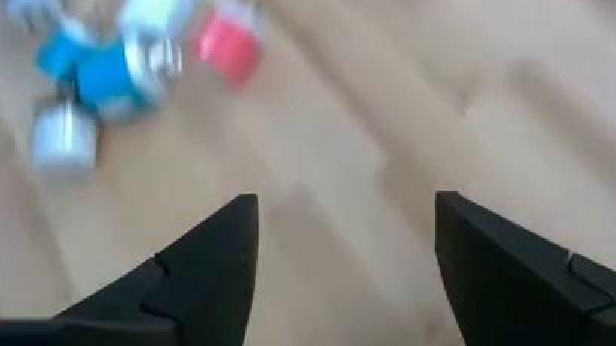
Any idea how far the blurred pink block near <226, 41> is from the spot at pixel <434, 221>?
~14.4 cm
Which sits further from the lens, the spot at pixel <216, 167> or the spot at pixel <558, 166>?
the spot at pixel <216, 167>
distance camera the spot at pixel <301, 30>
~28.5 cm
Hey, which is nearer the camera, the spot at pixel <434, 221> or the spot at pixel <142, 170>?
the spot at pixel <434, 221>
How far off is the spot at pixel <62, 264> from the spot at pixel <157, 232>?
~6.1 cm
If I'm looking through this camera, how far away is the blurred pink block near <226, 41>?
~26.4 cm
